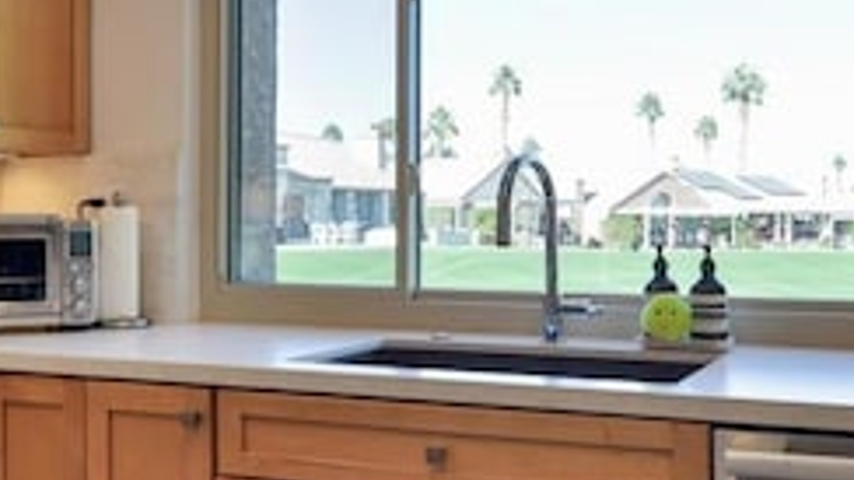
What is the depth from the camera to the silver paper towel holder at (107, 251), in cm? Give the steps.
Edge pixels: (106, 196), (127, 326)
Physical span parallel to the image plane ≈ 32.6 cm
Apparent span = √((127 - 106)² + (326 - 196)²) = 132 px
Focal length ≈ 1100 px
Distance from the camera = focal length · physical span / apparent span = 1100 · 32.6 / 132 = 271.7 cm
